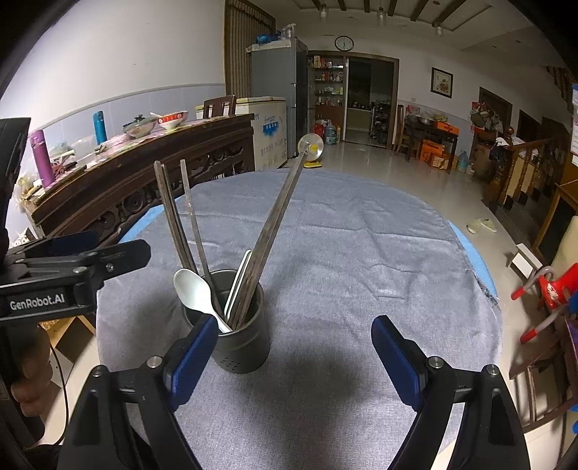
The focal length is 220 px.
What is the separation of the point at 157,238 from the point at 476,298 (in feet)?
2.309

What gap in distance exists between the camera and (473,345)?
251 mm

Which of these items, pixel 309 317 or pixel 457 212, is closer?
pixel 309 317

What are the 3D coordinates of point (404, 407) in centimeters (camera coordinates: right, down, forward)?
(13.7, 18.6, 20.1)

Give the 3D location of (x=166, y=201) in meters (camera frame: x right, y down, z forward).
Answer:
(-0.128, -0.054, 0.197)

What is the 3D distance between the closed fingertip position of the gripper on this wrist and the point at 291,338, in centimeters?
17.3

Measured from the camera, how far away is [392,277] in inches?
14.59

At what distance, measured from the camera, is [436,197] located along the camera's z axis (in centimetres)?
227.7

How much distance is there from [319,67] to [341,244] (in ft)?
15.851

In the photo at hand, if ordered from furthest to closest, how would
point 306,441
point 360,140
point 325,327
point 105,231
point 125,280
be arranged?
1. point 360,140
2. point 105,231
3. point 125,280
4. point 325,327
5. point 306,441

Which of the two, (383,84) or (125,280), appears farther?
(383,84)

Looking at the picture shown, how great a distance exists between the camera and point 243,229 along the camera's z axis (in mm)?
481

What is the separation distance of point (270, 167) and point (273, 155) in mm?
158

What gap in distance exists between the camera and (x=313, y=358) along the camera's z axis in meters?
0.263

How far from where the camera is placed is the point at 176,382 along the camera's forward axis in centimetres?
6.3

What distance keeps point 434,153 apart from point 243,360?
4608 millimetres

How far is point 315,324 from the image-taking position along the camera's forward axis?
302 mm

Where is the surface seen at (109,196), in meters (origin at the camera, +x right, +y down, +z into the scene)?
(-0.459, -0.148, 0.406)

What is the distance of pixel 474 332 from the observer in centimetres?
26.9

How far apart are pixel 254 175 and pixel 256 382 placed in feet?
2.193

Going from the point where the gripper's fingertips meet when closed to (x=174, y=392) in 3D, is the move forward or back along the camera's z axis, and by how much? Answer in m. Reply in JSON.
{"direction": "back", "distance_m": 0.068}

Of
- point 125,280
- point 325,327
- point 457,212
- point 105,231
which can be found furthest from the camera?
point 457,212

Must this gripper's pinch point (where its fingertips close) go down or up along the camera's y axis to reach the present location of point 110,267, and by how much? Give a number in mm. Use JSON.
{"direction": "up", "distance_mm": 30}

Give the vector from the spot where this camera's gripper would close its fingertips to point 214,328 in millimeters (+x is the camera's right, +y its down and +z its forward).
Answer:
(-41, 1, -24)

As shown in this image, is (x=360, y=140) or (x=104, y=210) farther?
(x=360, y=140)

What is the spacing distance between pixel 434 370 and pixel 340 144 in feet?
15.259

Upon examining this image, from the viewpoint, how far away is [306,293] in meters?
0.345
